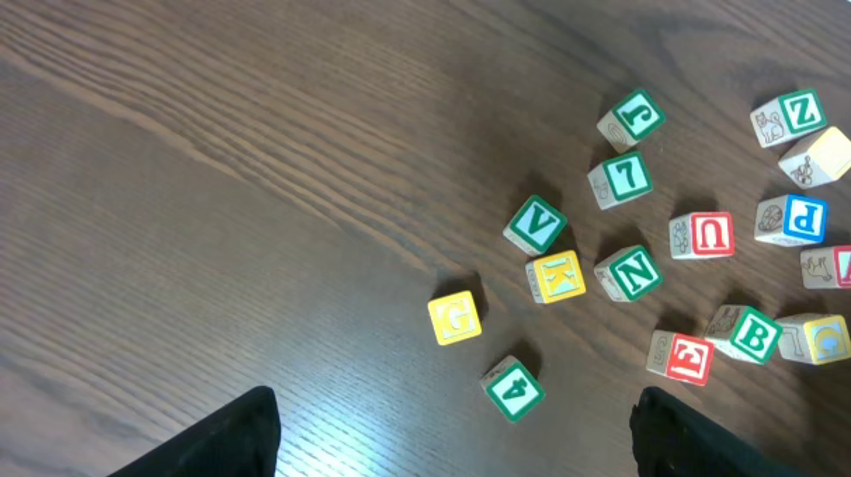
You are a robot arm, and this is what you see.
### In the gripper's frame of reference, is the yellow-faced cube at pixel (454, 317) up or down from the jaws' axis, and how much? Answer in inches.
Shift 3.9 inches down.

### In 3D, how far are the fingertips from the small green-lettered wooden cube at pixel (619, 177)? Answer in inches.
Approximately 10.5 inches.

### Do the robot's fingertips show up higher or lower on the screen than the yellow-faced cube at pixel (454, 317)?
In the picture, the robot's fingertips appear lower than the yellow-faced cube at pixel (454, 317).

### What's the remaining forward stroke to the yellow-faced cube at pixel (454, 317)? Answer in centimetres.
Around 18.3 centimetres forward.

